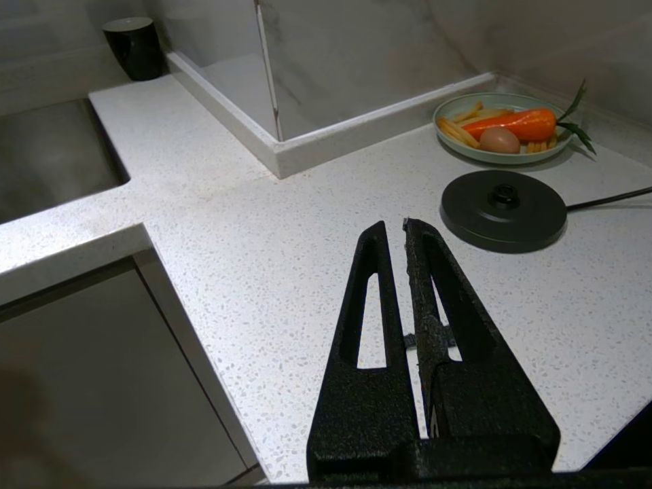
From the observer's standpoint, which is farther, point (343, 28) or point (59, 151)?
point (59, 151)

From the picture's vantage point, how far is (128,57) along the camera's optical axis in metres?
0.86

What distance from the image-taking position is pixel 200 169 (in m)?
0.63

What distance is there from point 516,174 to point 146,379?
0.63 meters

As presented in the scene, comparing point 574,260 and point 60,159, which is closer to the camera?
point 574,260

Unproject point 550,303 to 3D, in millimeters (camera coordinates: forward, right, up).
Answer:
(390, 210, -55)

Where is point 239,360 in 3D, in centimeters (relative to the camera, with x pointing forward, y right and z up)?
(38.5, -7.3, -10.0)

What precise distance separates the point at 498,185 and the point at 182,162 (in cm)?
43.5

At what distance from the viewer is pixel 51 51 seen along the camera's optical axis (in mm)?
907

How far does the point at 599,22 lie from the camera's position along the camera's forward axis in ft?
1.77

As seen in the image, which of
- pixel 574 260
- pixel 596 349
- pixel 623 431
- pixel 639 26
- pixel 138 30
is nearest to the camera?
pixel 623 431

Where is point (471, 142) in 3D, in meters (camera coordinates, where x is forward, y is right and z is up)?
(0.591, 0.201, 0.142)

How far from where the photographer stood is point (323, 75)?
1.833ft

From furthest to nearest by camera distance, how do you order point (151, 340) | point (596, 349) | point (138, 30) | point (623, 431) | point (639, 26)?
point (138, 30) → point (151, 340) → point (639, 26) → point (596, 349) → point (623, 431)

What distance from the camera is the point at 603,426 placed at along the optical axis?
30.2 centimetres

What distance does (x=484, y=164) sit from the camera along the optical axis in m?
0.58

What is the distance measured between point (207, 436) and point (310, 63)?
727 millimetres

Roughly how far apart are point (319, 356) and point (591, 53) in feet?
1.80

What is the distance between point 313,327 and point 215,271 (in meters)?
0.13

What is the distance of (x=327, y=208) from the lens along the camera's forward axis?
535mm

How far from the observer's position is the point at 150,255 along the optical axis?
1.947 feet

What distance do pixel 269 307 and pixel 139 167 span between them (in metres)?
0.35
